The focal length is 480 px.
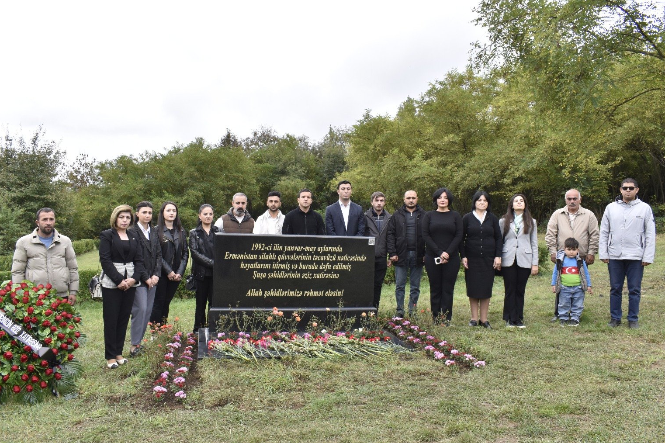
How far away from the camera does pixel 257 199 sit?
3983 cm

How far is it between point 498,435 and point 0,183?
20.9 m

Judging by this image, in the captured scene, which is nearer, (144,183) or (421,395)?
(421,395)

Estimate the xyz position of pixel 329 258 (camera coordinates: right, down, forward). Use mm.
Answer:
(-41, 476, 6090)

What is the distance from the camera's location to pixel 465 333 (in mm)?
5952

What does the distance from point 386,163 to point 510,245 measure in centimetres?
2190

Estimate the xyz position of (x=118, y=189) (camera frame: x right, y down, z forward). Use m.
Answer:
(-14.30, -2.14, 31.99)

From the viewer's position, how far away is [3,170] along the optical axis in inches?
736

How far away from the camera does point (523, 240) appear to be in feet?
20.7

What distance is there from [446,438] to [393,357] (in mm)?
1762

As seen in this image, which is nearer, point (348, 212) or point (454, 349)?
point (454, 349)

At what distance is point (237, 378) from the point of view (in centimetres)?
441

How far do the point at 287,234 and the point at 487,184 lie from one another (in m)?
19.9

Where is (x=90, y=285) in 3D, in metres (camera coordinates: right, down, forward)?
(-2.40, 0.64, 4.77)

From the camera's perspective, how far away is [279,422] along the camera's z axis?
3.52 meters

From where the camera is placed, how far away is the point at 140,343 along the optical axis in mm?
5413

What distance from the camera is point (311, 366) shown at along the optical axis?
4.69 m

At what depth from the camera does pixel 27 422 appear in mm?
3640

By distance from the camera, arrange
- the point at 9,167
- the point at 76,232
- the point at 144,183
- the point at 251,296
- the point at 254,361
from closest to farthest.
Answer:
the point at 254,361
the point at 251,296
the point at 9,167
the point at 76,232
the point at 144,183

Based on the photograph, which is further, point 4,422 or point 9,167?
point 9,167

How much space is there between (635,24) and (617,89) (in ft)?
4.02

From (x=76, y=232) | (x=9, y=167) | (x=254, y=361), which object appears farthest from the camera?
(x=76, y=232)

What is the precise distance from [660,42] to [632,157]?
1623 cm
